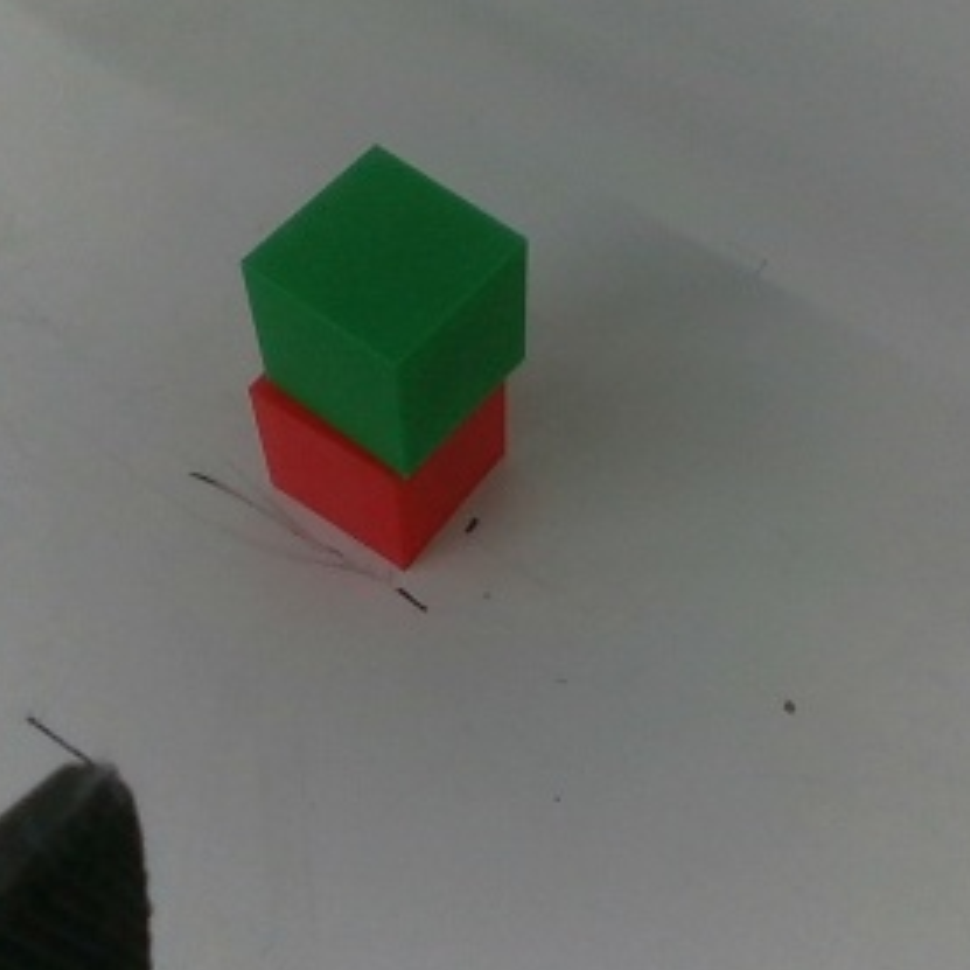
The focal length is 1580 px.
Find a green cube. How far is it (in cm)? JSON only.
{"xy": [390, 271], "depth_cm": 37.5}
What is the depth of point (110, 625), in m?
0.44
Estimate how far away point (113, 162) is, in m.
0.54
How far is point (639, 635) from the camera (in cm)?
43.4
